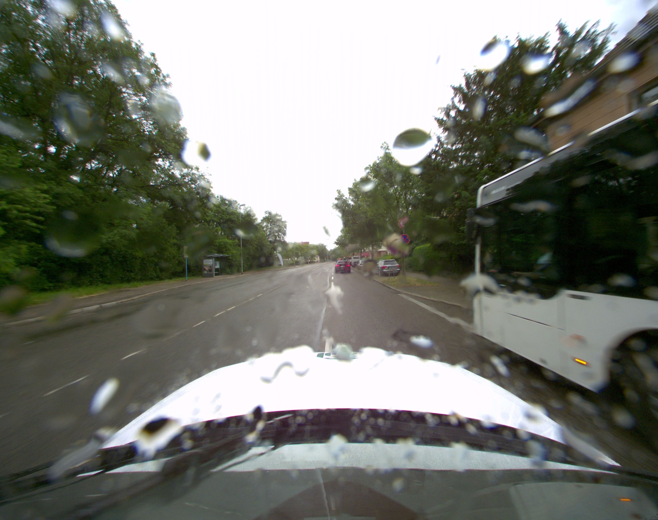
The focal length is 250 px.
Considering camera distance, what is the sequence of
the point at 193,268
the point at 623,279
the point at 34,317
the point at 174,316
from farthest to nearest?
the point at 193,268
the point at 34,317
the point at 174,316
the point at 623,279

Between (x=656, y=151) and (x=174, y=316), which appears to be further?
(x=174, y=316)

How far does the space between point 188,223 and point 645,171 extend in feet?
126

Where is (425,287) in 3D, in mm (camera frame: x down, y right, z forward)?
(1416, 4557, 12264)

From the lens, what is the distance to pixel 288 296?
1084 cm

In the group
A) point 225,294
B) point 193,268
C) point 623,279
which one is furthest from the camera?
point 193,268

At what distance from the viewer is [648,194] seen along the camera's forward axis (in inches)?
98.5

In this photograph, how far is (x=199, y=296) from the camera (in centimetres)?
1215

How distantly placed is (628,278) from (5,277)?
681 inches

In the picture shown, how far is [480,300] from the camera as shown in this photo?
402 cm

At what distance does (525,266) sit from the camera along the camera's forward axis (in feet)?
9.91

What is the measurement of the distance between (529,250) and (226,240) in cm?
3625

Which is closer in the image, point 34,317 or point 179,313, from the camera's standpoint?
point 179,313

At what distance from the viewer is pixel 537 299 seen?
2.93 metres

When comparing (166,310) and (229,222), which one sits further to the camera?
(229,222)

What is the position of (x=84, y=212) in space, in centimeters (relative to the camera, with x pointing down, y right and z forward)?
(-308, -1702, 1682)

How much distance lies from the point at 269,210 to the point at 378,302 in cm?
4682

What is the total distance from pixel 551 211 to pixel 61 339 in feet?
30.1

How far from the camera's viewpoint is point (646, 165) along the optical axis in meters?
2.52

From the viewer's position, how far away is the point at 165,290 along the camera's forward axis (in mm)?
16893

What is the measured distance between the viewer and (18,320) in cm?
807

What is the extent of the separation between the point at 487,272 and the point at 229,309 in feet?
23.6

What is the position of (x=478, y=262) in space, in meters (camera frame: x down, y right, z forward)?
(0.07, 2.41, 4.09)
